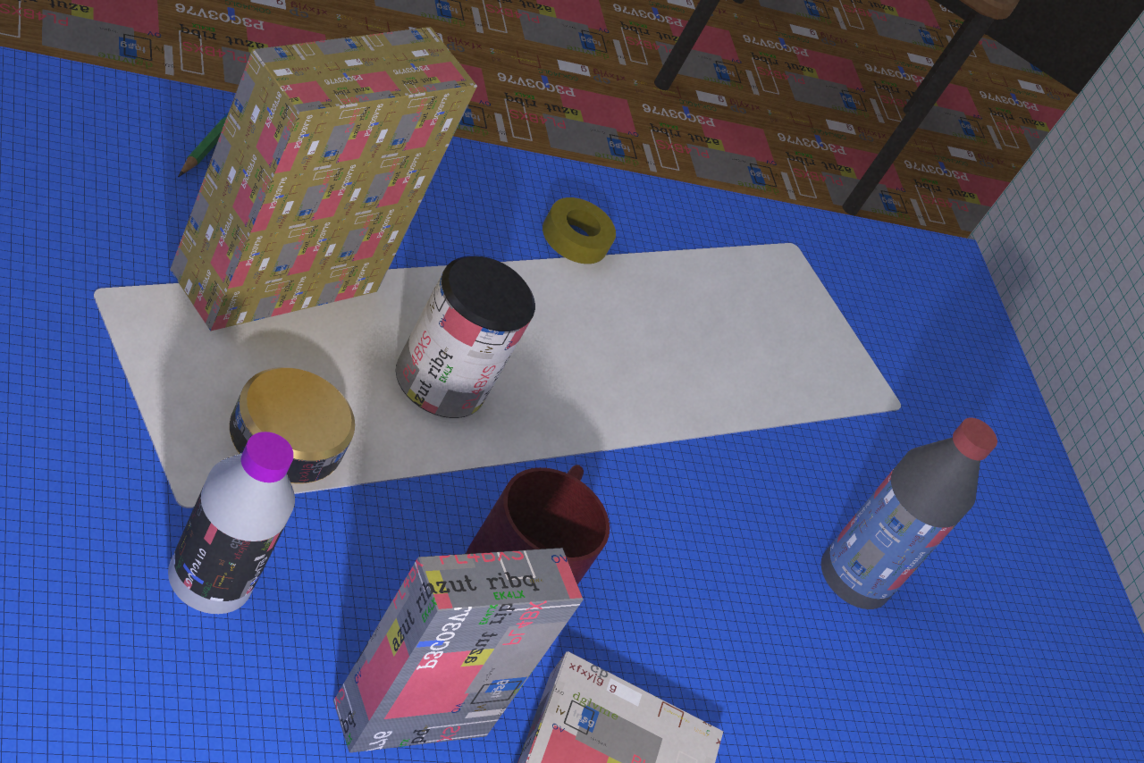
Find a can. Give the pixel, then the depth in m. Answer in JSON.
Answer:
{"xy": [296, 419], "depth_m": 1.339}

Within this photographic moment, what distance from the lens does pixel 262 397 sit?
134.0cm

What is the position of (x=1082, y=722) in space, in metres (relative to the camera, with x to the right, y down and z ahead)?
(0.407, 0.272, 1.515)

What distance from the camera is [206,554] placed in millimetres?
1209

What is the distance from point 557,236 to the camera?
1.624 metres

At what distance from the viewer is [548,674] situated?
1.329 metres

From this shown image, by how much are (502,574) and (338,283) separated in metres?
0.393

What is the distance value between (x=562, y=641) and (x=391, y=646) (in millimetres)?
216

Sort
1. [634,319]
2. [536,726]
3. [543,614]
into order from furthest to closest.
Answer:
[634,319] > [536,726] > [543,614]

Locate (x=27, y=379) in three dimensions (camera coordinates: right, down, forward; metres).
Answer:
(-0.377, -0.002, 1.314)

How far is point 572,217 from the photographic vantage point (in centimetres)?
165.6

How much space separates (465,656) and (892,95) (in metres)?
2.508

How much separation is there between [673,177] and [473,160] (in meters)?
1.406

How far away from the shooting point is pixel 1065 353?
1.760 metres

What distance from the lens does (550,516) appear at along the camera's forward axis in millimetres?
1382

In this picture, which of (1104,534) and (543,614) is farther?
(1104,534)

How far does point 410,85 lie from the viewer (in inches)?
52.33

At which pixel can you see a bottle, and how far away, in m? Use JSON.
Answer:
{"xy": [907, 516], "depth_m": 1.426}

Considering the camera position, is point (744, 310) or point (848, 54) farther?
point (848, 54)
